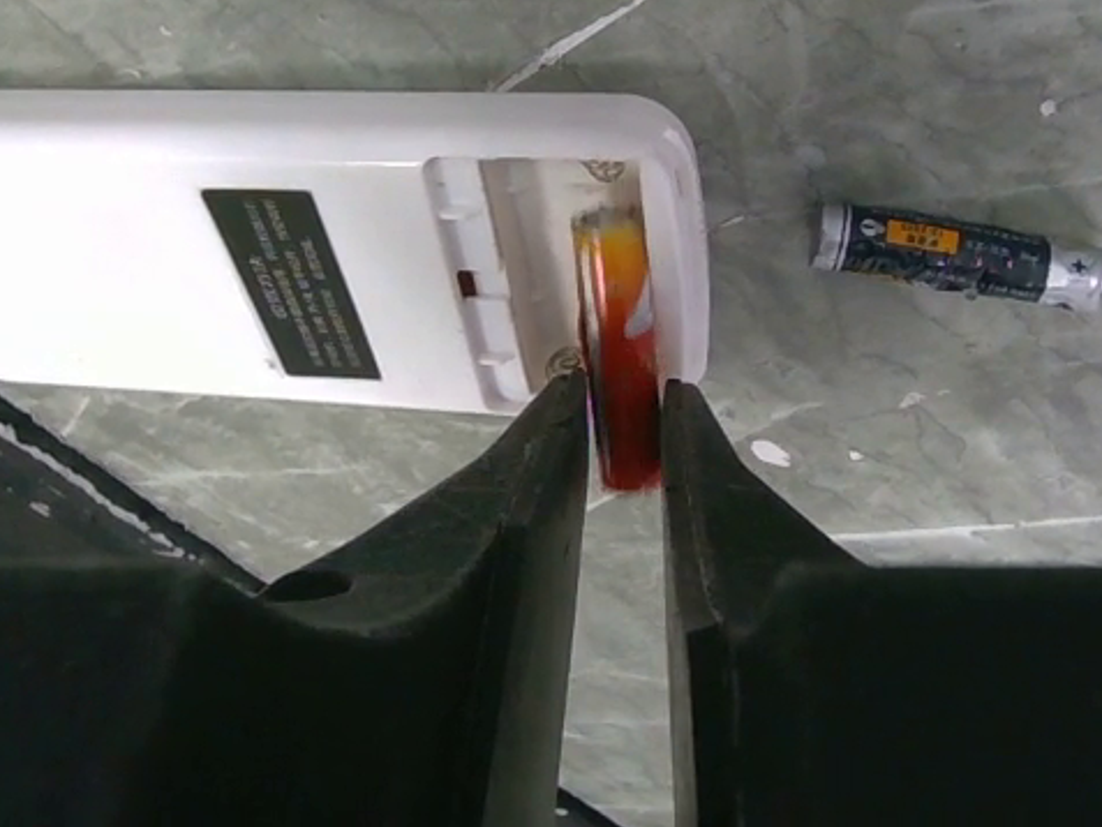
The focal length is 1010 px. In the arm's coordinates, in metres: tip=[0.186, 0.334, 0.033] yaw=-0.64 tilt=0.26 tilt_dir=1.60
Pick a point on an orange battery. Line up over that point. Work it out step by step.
Orange battery: pixel (617, 299)
Where the gripper would land: (647, 302)
Offset right in the picture ≈ 0.000 m
Offset up in the picture ≈ 0.021 m
Picture right, in the arm's axes = (cos(yaw), sin(yaw)) = (cos(-0.64), sin(-0.64)) = (0.802, -0.597)
Picture up, in the arm's axes = (-sin(yaw), cos(yaw)) = (0.597, 0.802)
Move = offset right × picture right + offset up × picture up = 0.000 × (0.802, -0.597) + 0.021 × (0.597, 0.802) = (0.013, 0.017) m
New position = tip + move = (0.186, 0.334) + (0.013, 0.017) = (0.199, 0.351) m
Length of the move = √(0.013² + 0.017²) = 0.021 m
Lined up before moving (within 0.02 m)? 0.021 ≥ 0.02, so no
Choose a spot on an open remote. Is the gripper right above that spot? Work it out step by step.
Open remote: pixel (192, 264)
Where the gripper would land: (647, 302)
Offset right in the picture ≈ -0.066 m
Offset up in the picture ≈ 0.016 m
Picture right, in the arm's axes = (cos(yaw), sin(yaw)) = (cos(-0.64), sin(-0.64)) = (0.802, -0.597)
Picture up, in the arm's axes = (-sin(yaw), cos(yaw)) = (0.597, 0.802)
Move = offset right × picture right + offset up × picture up = -0.066 × (0.802, -0.597) + 0.016 × (0.597, 0.802) = (-0.043, 0.052) m
New position = tip + move = (0.186, 0.334) + (-0.043, 0.052) = (0.143, 0.386) m
Length of the move = √((-0.043)² + 0.052²) = 0.067 m
Lined up (within 0.02 m)? 0.067 ≥ 0.02, so no
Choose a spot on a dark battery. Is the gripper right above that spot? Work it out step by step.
Dark battery: pixel (964, 255)
Where the gripper would land: (647, 302)
Offset right in the picture ≈ 0.047 m
Offset up in the picture ≈ 0.021 m
Picture right, in the arm's axes = (cos(yaw), sin(yaw)) = (cos(-0.64), sin(-0.64)) = (0.802, -0.597)
Picture up, in the arm's axes = (-sin(yaw), cos(yaw)) = (0.597, 0.802)
Move = offset right × picture right + offset up × picture up = 0.047 × (0.802, -0.597) + 0.021 × (0.597, 0.802) = (0.050, -0.011) m
New position = tip + move = (0.186, 0.334) + (0.050, -0.011) = (0.236, 0.323) m
Length of the move = √(0.050² + (-0.011)²) = 0.051 m
Lined up (within 0.02 m)? 0.051 ≥ 0.02, so no
